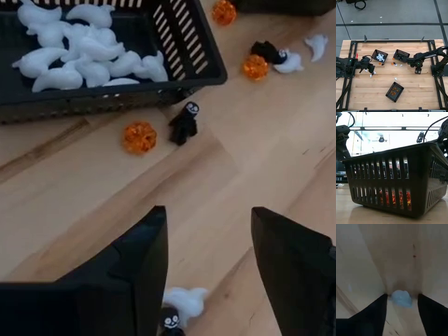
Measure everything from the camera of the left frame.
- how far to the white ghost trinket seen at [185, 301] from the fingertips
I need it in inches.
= 3.9
